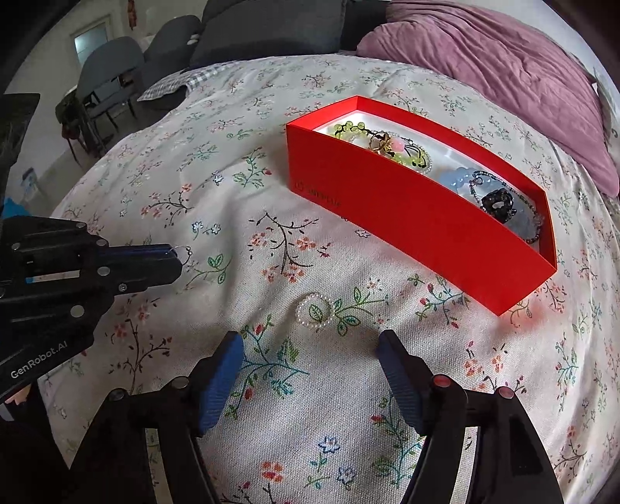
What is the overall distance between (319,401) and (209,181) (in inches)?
7.13

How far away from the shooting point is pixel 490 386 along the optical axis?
9.3 cm

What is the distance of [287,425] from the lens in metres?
0.10

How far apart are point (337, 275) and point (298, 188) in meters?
0.08

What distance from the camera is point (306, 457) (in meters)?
0.09

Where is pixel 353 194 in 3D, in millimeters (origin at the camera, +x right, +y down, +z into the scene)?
(26, -48, 139)

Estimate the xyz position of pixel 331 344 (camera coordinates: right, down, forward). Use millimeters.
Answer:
(11, 36, 117)

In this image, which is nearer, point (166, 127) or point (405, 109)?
point (405, 109)

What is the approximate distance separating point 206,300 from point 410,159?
162 mm

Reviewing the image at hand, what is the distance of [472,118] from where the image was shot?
0.23 m

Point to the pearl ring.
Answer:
(314, 311)

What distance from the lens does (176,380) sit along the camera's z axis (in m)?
0.07

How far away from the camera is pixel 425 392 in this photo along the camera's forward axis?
0.07 m

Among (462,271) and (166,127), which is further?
(166,127)

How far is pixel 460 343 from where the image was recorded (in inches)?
4.29

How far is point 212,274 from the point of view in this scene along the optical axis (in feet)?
0.45

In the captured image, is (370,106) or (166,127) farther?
(166,127)

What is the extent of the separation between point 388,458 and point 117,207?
28.8 centimetres
